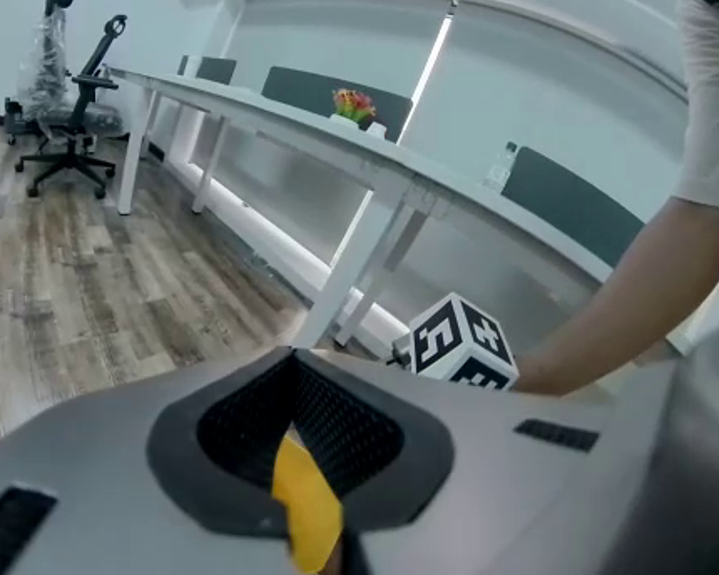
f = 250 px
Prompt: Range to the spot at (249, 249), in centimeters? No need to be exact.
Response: 135 cm.

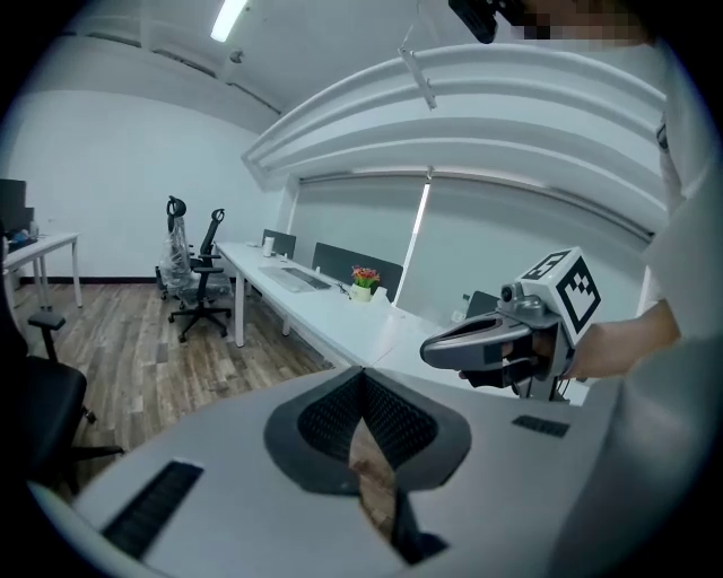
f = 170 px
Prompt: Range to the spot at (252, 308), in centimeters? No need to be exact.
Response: 197 cm.

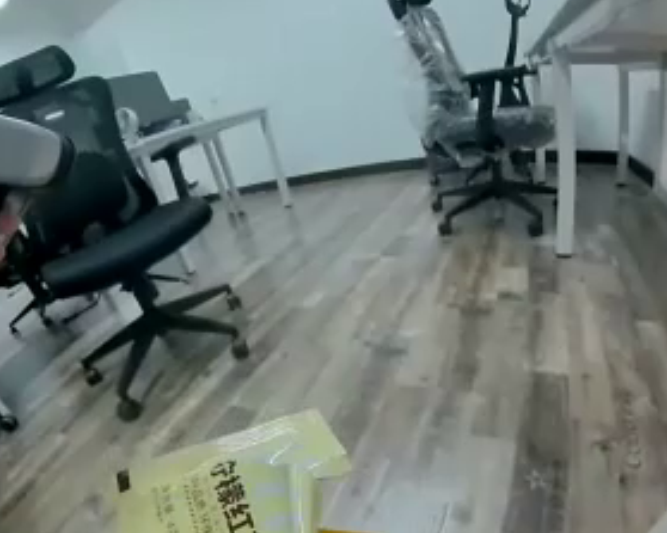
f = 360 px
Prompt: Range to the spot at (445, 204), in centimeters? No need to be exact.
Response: 201 cm.

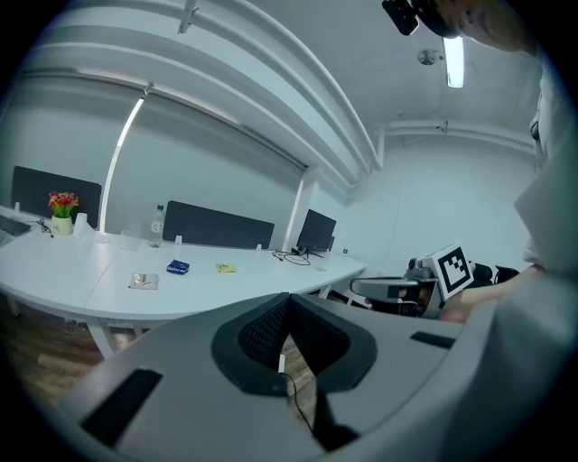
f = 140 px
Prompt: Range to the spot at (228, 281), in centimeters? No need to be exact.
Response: 53 cm.

